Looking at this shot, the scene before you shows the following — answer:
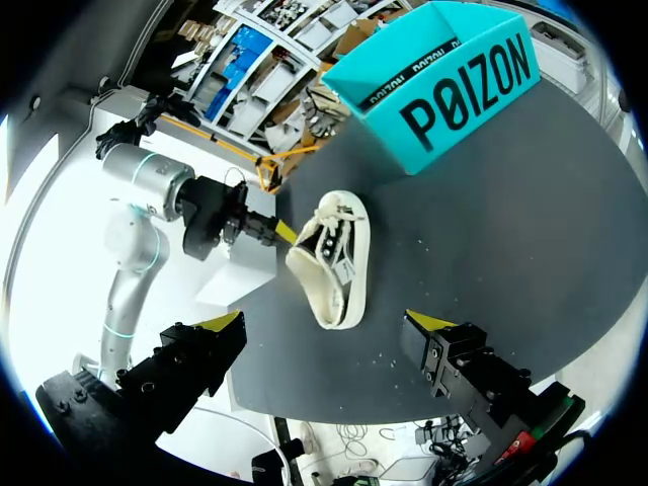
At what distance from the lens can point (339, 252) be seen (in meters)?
0.34

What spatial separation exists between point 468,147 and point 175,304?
1.80m

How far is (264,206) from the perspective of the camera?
645mm

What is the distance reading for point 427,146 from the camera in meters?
0.29

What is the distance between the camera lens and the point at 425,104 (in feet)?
0.76

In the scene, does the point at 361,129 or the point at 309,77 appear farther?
the point at 309,77

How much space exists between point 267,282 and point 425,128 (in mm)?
529

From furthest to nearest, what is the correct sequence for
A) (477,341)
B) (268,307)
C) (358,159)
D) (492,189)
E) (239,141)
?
(239,141), (268,307), (358,159), (492,189), (477,341)

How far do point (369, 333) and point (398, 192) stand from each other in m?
0.25

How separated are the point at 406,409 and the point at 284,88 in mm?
2343

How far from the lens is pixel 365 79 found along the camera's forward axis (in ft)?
1.34

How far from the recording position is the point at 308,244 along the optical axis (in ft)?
1.13

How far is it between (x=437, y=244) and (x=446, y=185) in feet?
0.32

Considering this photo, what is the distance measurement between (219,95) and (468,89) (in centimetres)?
229.7

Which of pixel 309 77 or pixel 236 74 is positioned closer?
pixel 236 74

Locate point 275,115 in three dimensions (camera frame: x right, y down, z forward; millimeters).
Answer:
(-602, -1512, 2229)

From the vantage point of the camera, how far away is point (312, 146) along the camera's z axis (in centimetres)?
207.7

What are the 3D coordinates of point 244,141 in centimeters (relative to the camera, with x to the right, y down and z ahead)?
(-94.6, -116.3, 218.2)

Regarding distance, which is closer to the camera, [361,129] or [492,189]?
[492,189]

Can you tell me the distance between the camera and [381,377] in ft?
0.91

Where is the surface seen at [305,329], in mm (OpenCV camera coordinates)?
(-43, 188, 426)

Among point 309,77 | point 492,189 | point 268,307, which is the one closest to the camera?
point 492,189

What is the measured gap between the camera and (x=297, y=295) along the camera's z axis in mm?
477
